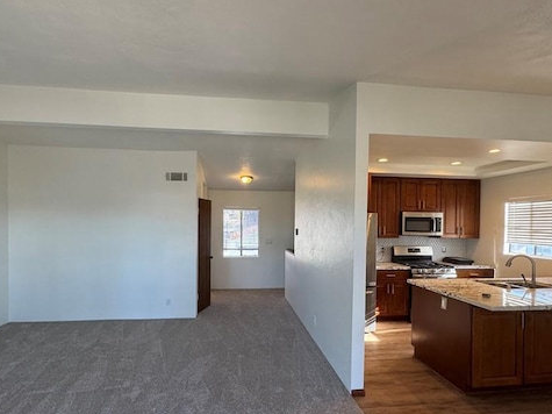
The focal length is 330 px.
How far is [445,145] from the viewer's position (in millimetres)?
3485

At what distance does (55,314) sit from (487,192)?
287 inches

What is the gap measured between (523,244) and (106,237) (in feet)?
20.8

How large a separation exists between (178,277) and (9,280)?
243cm

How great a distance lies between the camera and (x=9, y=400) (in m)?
2.65

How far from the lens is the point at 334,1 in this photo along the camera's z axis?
1.91 metres

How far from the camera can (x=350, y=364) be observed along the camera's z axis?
287cm

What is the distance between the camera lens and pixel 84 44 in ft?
7.90

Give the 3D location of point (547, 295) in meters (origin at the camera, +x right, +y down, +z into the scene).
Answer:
(2.56, 0.85, 3.09)

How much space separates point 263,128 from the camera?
3.54 meters

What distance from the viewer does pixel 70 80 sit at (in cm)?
306

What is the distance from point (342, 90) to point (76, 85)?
2.50 metres

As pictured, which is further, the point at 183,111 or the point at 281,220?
the point at 281,220

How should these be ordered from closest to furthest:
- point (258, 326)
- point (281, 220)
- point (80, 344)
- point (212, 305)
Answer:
point (80, 344) → point (258, 326) → point (212, 305) → point (281, 220)

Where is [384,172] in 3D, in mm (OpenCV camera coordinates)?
(1758, -539, 5480)

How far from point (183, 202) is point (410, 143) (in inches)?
134

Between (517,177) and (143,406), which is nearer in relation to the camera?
(143,406)

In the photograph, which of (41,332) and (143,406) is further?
(41,332)

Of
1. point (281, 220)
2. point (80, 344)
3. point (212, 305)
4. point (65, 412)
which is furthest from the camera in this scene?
point (281, 220)

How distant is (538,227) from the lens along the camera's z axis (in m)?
4.72

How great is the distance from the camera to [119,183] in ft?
16.9

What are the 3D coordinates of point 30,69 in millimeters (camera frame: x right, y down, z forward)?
(-2050, -1137, 2829)

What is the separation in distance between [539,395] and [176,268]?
15.2ft
